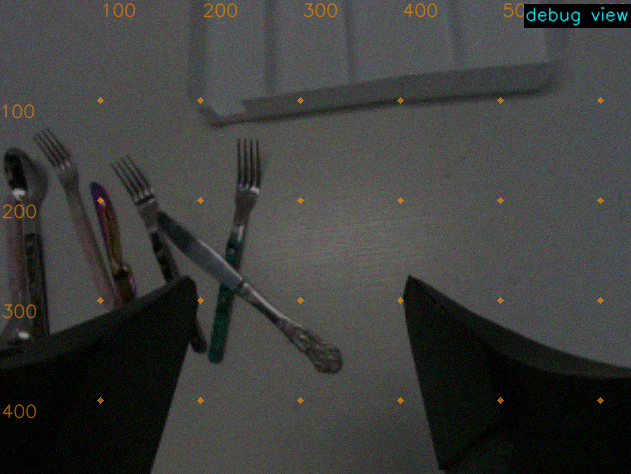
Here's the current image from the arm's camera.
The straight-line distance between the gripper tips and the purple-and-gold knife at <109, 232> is 0.328 meters.
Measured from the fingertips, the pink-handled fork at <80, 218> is 0.361 meters away.
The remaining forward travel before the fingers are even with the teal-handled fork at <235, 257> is 0.141 meters.
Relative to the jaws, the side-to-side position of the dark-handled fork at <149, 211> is 0.169 meters left.
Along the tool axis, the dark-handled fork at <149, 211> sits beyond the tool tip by 0.196 meters.
